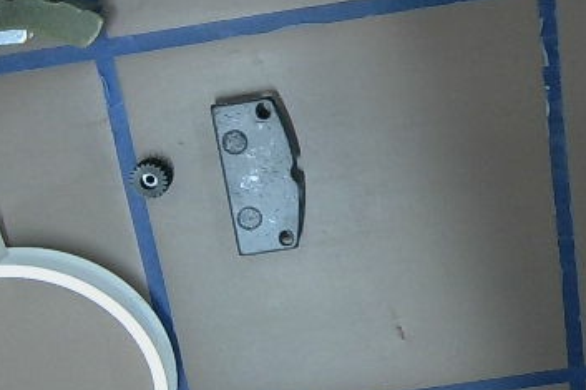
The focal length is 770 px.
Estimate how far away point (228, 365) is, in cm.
46.7
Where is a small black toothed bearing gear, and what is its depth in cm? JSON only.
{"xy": [153, 175], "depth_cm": 42.5}
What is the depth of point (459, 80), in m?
0.42
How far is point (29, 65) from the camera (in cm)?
41.9
